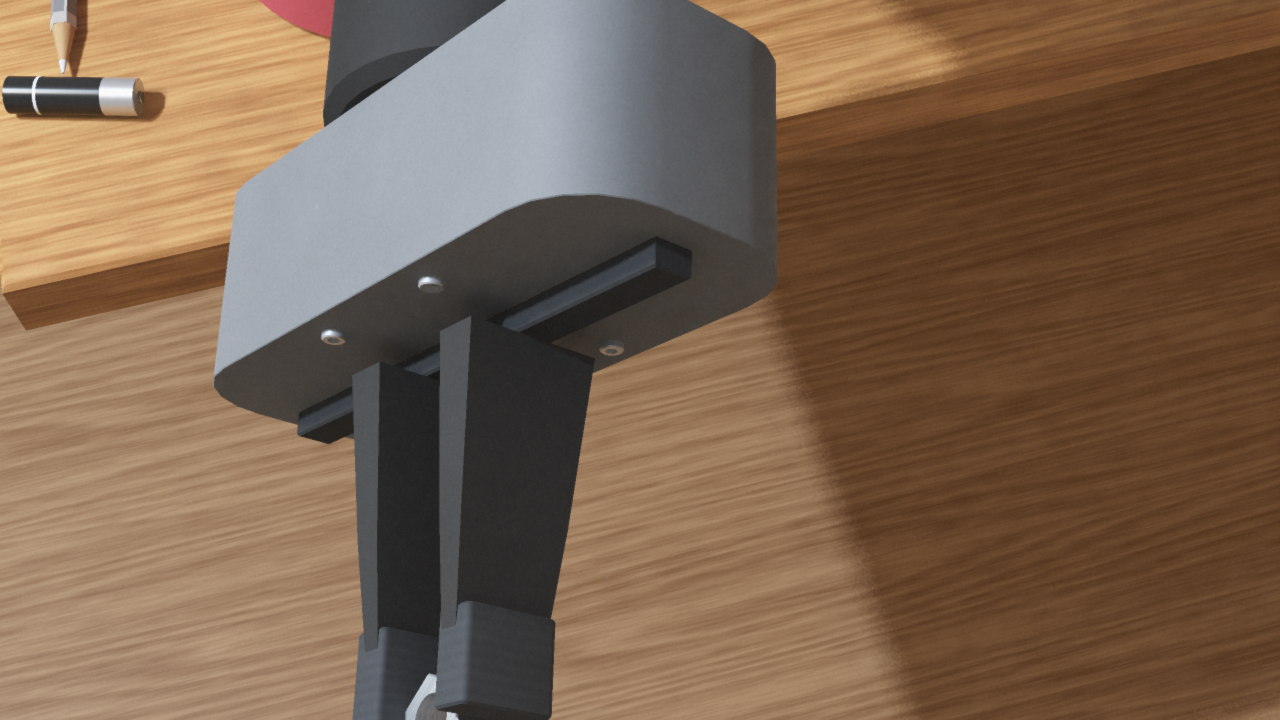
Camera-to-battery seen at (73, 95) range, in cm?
It's 66.1 cm away.
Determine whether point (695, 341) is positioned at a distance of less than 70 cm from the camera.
no
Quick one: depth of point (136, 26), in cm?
Its depth is about 69.4 cm.
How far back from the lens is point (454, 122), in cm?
32.3 cm from the camera.
